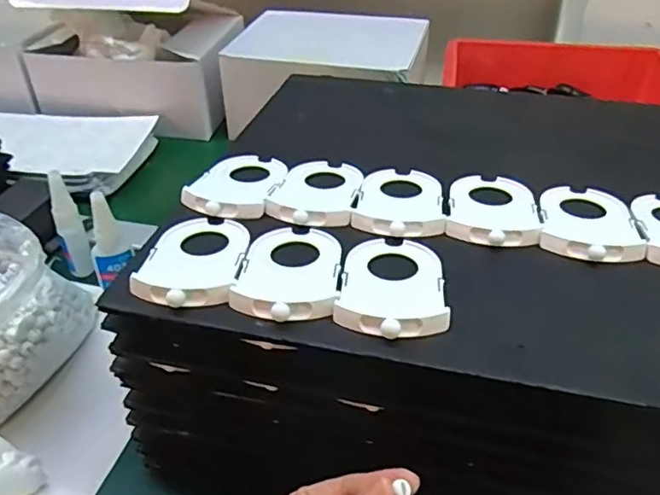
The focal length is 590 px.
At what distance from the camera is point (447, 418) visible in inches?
13.41

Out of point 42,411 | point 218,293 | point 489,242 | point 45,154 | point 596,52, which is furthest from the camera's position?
point 596,52

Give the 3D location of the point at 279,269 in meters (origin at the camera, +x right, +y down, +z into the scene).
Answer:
(-0.029, 0.013, 0.341)

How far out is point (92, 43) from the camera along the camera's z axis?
77.4 cm

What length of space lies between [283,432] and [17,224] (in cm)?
26.4

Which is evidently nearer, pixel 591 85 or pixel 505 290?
pixel 505 290

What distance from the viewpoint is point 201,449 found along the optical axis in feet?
1.239

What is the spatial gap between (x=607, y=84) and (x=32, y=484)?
831 millimetres

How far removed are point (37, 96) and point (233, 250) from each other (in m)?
0.597

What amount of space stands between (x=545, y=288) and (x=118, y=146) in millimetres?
569

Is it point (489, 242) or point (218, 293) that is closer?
point (218, 293)

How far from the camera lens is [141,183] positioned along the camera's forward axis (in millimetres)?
738

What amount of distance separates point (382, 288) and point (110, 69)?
60.6 centimetres

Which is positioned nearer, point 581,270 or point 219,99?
point 581,270

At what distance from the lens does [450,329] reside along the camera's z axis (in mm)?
305

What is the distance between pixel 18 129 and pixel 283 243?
56.7cm

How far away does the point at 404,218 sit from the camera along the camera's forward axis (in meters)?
0.372

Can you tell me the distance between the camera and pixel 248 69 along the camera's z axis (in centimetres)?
74.4

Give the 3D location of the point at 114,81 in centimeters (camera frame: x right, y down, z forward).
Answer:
(-28.3, -21.9, 77.9)

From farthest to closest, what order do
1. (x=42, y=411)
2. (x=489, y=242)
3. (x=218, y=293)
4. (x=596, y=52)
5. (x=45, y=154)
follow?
(x=596, y=52) → (x=45, y=154) → (x=42, y=411) → (x=489, y=242) → (x=218, y=293)

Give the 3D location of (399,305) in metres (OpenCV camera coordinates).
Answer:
(0.036, 0.030, 0.310)

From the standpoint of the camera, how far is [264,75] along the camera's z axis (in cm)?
74.9

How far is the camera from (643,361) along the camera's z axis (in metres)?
0.292
